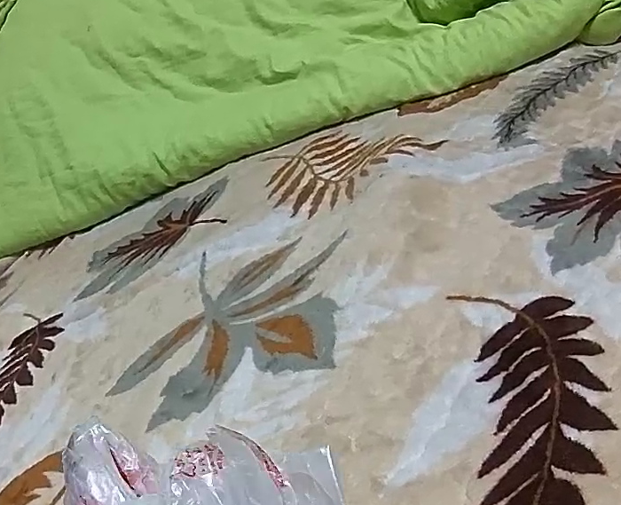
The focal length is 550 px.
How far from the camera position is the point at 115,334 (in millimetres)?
371

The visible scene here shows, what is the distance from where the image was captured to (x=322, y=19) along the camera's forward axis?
60.3 centimetres

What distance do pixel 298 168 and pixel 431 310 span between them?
239 mm

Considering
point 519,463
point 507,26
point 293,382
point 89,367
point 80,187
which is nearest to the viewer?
point 519,463

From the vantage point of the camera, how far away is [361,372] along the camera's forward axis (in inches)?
9.98

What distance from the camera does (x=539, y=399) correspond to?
7.96 inches

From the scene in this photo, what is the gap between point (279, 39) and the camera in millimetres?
591

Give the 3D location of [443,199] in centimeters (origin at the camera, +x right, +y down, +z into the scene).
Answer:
(8.6, -3.8, 35.0)

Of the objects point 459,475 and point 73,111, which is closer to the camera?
point 459,475

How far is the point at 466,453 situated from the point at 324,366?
9.3cm

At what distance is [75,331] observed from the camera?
1.309 feet

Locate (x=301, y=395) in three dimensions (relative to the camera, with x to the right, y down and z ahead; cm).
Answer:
(-0.4, 6.8, 25.5)

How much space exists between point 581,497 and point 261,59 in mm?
532

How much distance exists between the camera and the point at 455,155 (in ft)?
1.328

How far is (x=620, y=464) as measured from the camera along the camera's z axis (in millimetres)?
164

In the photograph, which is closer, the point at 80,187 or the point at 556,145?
the point at 556,145

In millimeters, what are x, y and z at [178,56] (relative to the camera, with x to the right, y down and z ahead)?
(-142, -237, 600)

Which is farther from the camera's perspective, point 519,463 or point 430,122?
point 430,122

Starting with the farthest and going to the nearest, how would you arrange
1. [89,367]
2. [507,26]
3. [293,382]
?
1. [507,26]
2. [89,367]
3. [293,382]

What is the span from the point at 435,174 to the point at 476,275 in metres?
0.109

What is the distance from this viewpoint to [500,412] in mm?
204

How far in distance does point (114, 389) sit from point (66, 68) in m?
0.468

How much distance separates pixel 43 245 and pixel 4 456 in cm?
34.1
